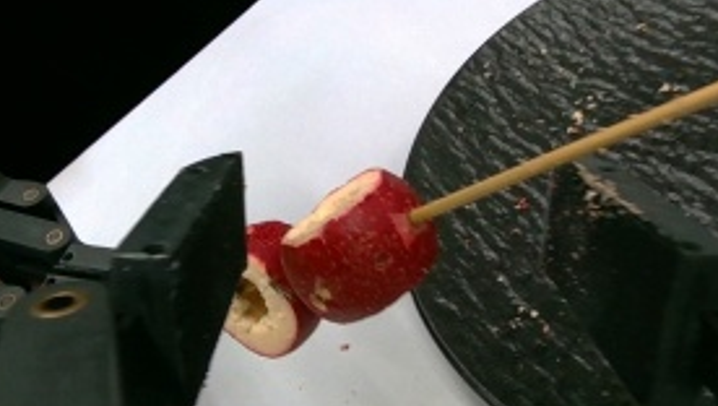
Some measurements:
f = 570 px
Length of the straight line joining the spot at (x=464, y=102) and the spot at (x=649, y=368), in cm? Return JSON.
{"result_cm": 16.6}

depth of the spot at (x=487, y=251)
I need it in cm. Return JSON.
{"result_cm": 18.8}

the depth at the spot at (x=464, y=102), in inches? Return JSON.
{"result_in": 9.1}

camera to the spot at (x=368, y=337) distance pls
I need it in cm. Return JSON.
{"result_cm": 21.3}

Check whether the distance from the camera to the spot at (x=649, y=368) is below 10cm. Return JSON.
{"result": true}

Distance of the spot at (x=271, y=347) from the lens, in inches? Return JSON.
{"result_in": 5.2}

